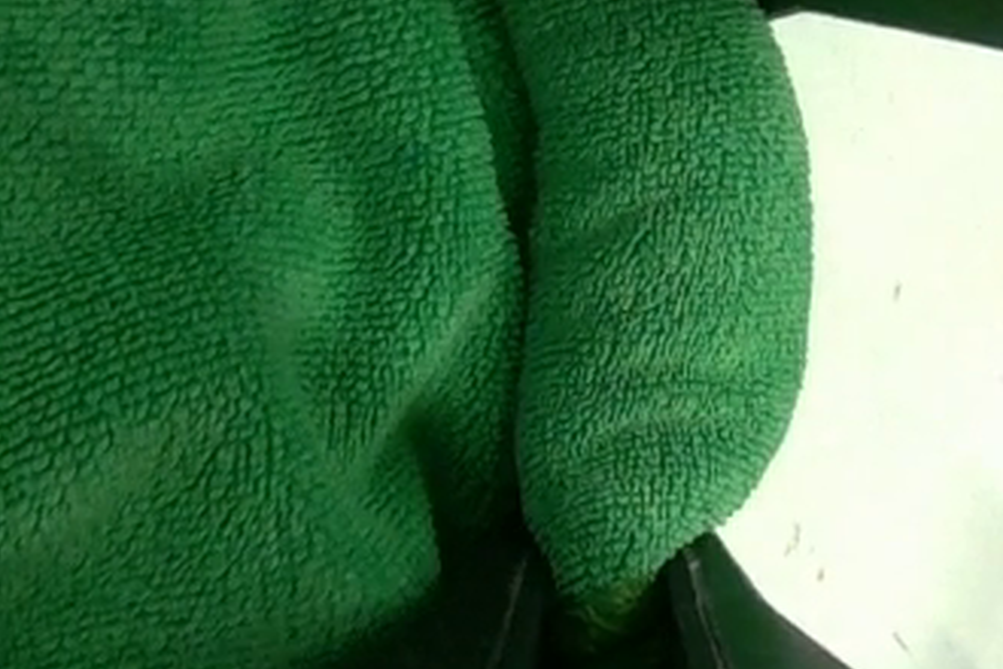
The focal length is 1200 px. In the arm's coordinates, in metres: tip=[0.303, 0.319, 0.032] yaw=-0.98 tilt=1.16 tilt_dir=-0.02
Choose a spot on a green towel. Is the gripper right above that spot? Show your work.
Green towel: at (217, 165)
Going straight down, the gripper lands at: (508, 522)
Error right in the image ≈ -0.050 m
Error up in the image ≈ 0.040 m
Image right, in the arm's axes = (cos(yaw), sin(yaw)) = (cos(-0.98), sin(-0.98)) = (0.557, -0.830)
Image up, in the arm's axes = (-sin(yaw), cos(yaw)) = (0.830, 0.557)
Move = error right × image right + error up × image up = -0.050 × (0.557, -0.830) + 0.040 × (0.830, 0.557) = (0.005, 0.064) m
New position = tip + move = (0.303, 0.319) + (0.005, 0.064) = (0.308, 0.383) m
Length of the move = √(0.005² + 0.064²) = 0.064 m
Lined up (within 0.02 m)? 0.064 ≥ 0.02, so no
